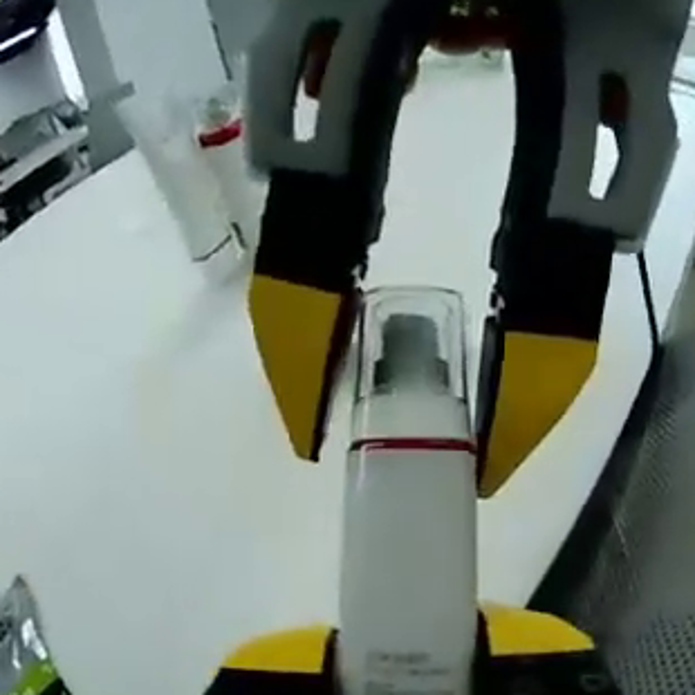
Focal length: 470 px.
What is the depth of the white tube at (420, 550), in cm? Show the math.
Physical size ≈ 2.6 cm
Edge pixels: (344, 550), (474, 550)
Apparent size = 474 - 344 = 130 px
Depth = focal length × physical size / apparent size = 470 × 2.6 / 130 = 9.4 cm
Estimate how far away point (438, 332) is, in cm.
11.3
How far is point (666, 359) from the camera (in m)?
0.271
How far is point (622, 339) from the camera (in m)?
0.290
